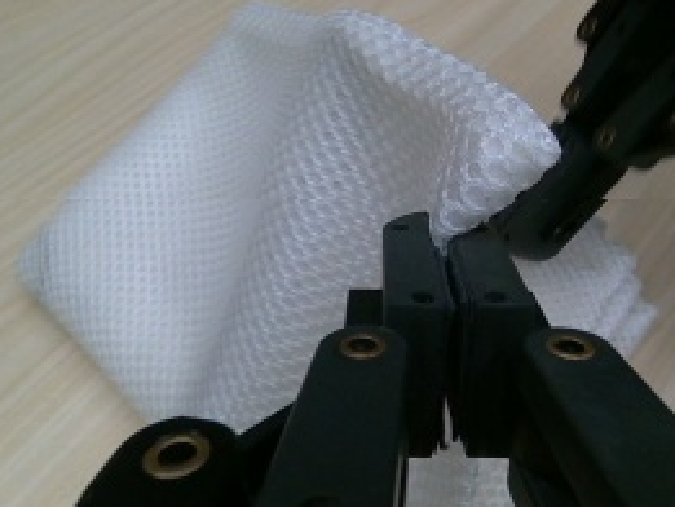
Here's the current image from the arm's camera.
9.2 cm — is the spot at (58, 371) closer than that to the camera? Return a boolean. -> False
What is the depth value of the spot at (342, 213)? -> ~15.1 cm.
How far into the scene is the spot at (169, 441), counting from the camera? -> ~6.4 cm.
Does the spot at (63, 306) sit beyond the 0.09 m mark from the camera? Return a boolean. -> True
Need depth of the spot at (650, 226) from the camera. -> ~23.7 cm.
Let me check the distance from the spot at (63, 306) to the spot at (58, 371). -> ~2.4 cm.
